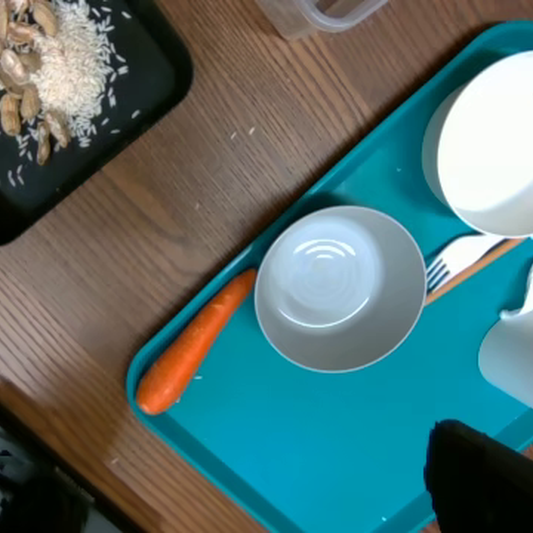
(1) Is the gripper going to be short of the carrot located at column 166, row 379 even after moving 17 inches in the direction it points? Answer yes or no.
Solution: no
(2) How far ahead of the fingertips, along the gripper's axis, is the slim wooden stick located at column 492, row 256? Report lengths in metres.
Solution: 0.270
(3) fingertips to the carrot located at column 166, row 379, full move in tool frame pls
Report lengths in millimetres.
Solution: left 25 / down 161 / forward 216
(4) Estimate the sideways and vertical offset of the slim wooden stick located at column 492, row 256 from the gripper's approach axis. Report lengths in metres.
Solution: right 0.229 / down 0.085
